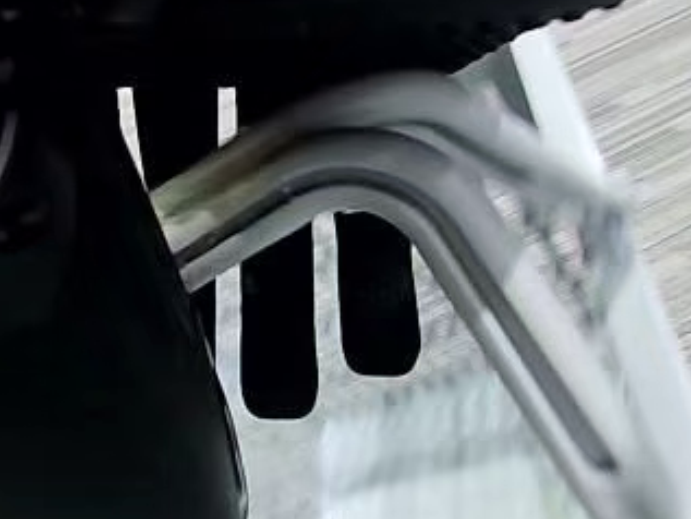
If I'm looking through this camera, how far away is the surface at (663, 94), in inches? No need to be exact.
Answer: 52
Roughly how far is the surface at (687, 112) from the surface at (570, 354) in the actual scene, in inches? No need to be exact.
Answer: 50
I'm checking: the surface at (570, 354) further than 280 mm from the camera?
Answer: No.
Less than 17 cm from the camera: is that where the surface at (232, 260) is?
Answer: Yes.
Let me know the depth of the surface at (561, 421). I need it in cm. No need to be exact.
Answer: 12
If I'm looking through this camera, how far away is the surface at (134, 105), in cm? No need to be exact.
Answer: 9
